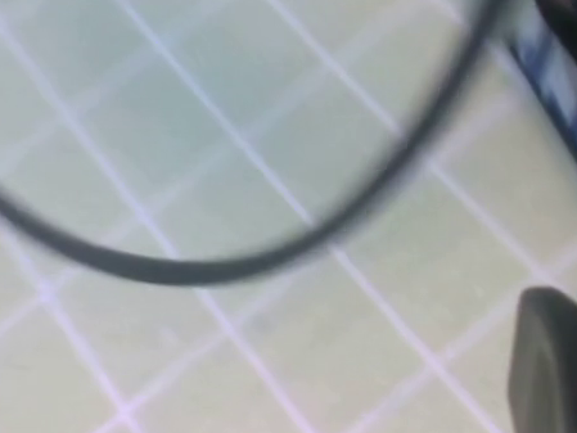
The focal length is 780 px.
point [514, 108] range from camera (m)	0.243
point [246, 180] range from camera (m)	0.252
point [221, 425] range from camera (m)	0.233
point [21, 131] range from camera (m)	0.274
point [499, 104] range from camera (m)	0.245
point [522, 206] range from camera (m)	0.234
